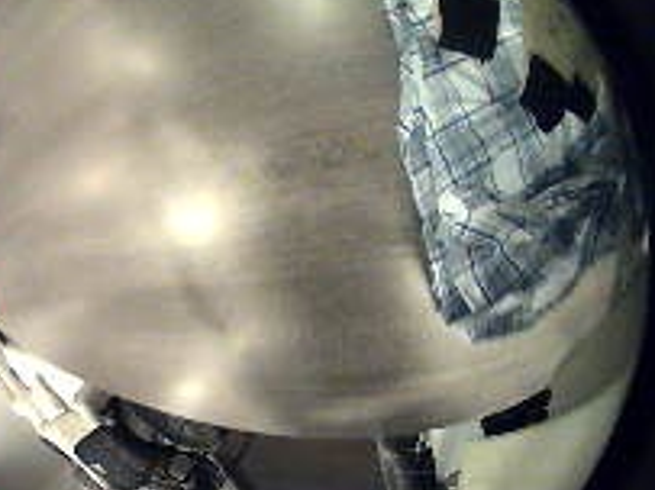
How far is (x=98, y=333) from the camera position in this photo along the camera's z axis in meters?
0.201

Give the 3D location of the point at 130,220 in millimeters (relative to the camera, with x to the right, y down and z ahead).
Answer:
(-162, -23, 157)

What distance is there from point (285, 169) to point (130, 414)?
4.571 ft

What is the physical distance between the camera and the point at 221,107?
0.451 feet

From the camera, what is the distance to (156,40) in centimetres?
11.2

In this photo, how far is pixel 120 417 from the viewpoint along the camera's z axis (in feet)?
2.321

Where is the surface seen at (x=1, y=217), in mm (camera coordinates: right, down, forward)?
(-455, -50, 129)

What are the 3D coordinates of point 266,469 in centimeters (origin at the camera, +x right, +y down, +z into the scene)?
(-31.7, 198.0, 162.0)

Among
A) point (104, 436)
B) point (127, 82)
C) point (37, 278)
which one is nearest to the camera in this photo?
point (127, 82)

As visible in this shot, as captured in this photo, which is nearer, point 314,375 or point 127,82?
point 127,82

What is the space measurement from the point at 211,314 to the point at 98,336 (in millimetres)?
197

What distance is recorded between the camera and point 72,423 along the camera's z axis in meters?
0.754

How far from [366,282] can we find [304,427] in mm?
206

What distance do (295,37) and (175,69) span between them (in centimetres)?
8.5

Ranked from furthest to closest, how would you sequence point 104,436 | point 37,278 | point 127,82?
point 104,436 > point 37,278 > point 127,82

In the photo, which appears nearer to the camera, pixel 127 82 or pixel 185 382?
pixel 127 82

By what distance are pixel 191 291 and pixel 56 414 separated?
2210mm

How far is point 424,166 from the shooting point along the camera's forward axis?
0.412 feet

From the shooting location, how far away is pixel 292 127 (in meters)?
0.147

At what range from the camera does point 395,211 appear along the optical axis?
17.0 centimetres

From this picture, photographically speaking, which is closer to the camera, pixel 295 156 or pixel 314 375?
pixel 295 156

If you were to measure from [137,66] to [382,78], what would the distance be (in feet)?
0.572

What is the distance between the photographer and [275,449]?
60.69 inches
